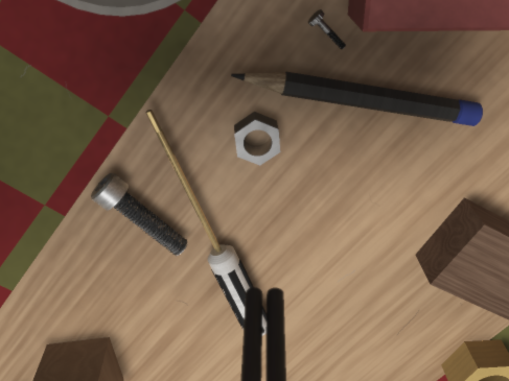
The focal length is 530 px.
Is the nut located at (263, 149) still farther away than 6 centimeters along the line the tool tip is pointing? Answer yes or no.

Yes.

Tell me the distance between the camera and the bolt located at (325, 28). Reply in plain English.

In camera coordinates, the bolt located at (325, 28) has a depth of 21.4 centimeters.

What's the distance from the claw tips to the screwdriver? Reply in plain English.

The gap from the gripper tips to the screwdriver is around 12.5 centimeters.

